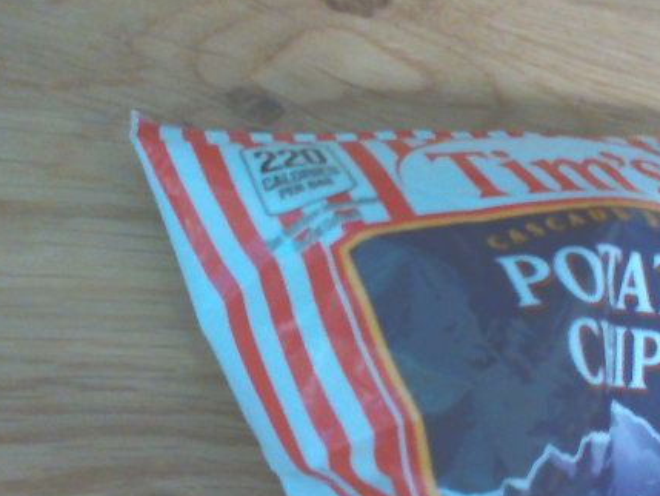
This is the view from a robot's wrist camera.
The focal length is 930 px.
Prompt: What's the distance to the spot at pixel [31, 493] from the camera position? Give it in metres. Answer in a sentence.
Response: Its depth is about 0.187 m.

Prompt: What's the range from the camera to the spot at pixel [62, 379]? Give it in metres. Tell me briefly.
Response: Close to 0.194 m.

Prompt: camera to the spot at pixel [86, 416] distance pls
Give it in metres. Answer in a sentence.
Response: I'd say 0.194 m.

Prompt: Which is the more faraway one, the spot at pixel [48, 382] or the spot at pixel [486, 124]? Answer in a sentence.
Response: The spot at pixel [486, 124], it's more distant.

Prompt: Which lies at the greater depth: the spot at pixel [28, 465] or the spot at pixel [414, 122]? Answer in a sentence.
Response: The spot at pixel [414, 122] is the farther one.

Prompt: Measure the straight-line distance from the spot at pixel [28, 465] to the spot at pixel [48, 382]. Give it in metres. Tell me briefly.
Response: Roughly 0.017 m in a straight line.

